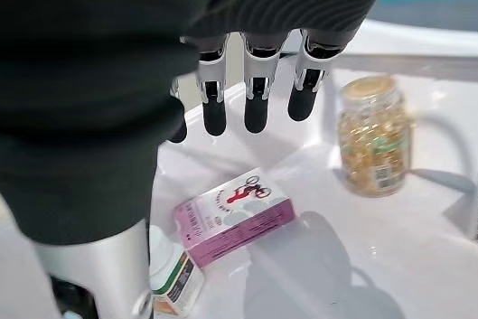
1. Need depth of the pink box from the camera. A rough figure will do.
about 9 inches
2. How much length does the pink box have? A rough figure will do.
about 4 inches
